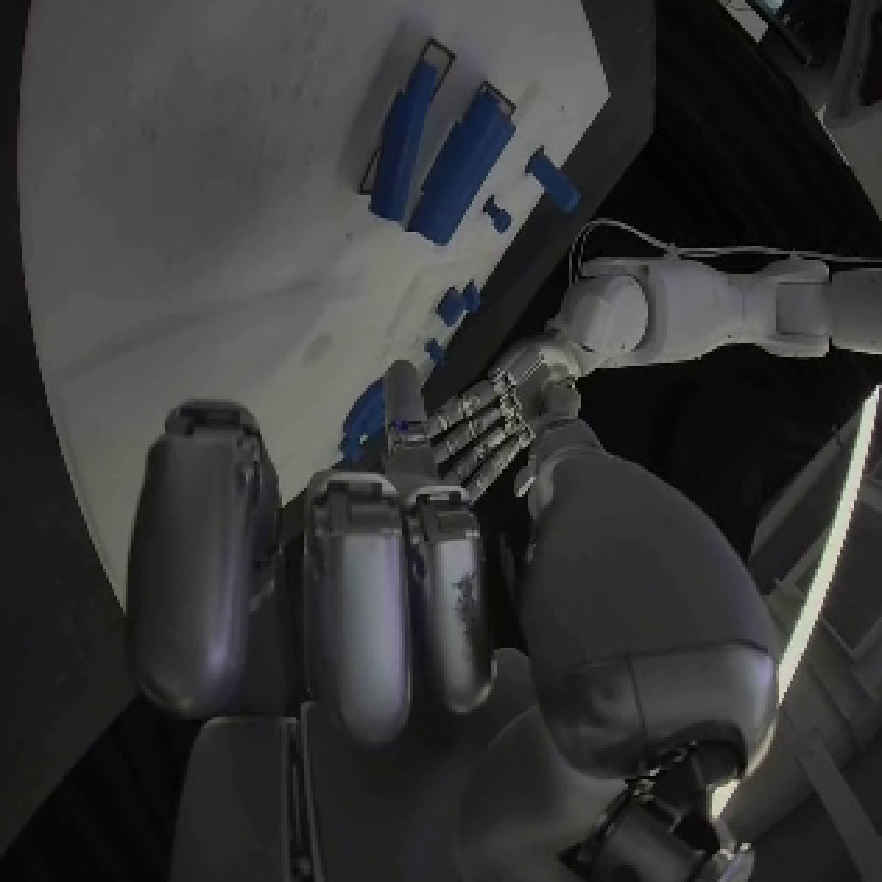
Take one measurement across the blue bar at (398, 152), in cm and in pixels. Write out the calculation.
Physical size ~ 5.0 cm
Edge pixels: (383, 216), (420, 61)
Size in pixels = sqrt((420 - 383)**2 + (216 - 61)**2) = 159 px
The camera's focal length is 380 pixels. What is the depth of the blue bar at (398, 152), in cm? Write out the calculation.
Depth = focal length * physical size / size in pixels = 380 * 5.0 / 159 = 11.9 cm
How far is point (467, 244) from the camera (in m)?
0.287
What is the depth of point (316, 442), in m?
0.292
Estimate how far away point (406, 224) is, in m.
0.170
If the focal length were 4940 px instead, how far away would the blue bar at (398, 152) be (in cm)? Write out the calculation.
Depth = focal length * physical size / size in pixels = 4940 * 5.0 / 159 = 155.3 cm
